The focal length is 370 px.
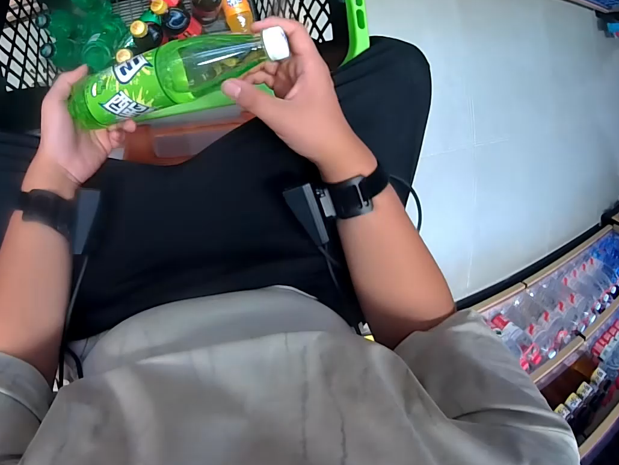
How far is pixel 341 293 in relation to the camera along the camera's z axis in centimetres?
41.2

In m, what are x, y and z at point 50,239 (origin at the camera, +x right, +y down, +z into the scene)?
(-0.245, 0.013, 0.292)

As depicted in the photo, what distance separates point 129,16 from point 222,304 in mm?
756

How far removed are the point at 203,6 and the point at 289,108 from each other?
48.2 centimetres

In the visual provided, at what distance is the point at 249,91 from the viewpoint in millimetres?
295

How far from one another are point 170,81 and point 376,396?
307 mm

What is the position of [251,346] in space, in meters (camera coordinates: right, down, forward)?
(-0.042, 0.091, 0.283)

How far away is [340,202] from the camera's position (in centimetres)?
35.2

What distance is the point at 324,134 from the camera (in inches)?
12.62

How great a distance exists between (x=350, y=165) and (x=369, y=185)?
0.087 feet

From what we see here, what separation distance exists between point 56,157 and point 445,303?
0.433 m

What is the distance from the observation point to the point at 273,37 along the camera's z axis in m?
0.278

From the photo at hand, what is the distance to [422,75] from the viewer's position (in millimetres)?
491

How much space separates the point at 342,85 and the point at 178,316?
1.028 ft

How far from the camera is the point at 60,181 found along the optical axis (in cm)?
31.1

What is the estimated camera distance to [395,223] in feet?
1.157

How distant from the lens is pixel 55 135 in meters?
0.299

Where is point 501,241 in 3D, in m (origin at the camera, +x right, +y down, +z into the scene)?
(0.824, 0.056, 1.416)

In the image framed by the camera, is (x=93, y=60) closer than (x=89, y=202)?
No
